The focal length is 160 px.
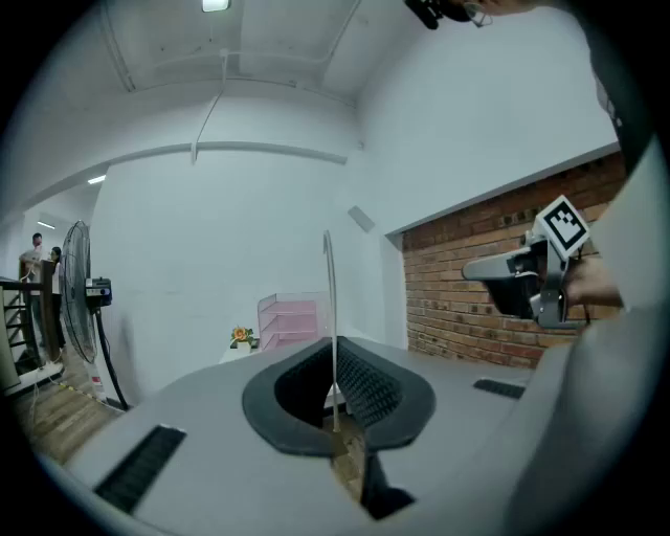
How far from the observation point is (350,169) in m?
1.231

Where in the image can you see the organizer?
[295,320]

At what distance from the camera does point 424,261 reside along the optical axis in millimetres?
942

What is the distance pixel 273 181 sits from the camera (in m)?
1.011

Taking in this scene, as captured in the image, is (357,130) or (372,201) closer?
(372,201)

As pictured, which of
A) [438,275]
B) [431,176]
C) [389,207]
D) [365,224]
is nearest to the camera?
[431,176]

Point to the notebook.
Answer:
(331,313)

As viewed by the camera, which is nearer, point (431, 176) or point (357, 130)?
point (431, 176)

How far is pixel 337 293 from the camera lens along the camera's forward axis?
1.087m

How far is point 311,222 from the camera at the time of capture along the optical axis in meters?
1.078

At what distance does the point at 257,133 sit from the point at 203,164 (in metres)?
0.468

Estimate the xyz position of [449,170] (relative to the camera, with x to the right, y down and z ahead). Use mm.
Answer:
(556, -457, 592)

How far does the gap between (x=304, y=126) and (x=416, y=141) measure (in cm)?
94.2

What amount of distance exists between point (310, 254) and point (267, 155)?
2.774ft

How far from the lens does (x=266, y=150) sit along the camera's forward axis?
1008mm

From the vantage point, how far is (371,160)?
1.158 m

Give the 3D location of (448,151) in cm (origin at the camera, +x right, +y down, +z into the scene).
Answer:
(56.1, -55.8, 57.2)

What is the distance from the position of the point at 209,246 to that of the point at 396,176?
127.6 centimetres

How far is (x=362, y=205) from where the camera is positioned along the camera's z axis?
1.084 m
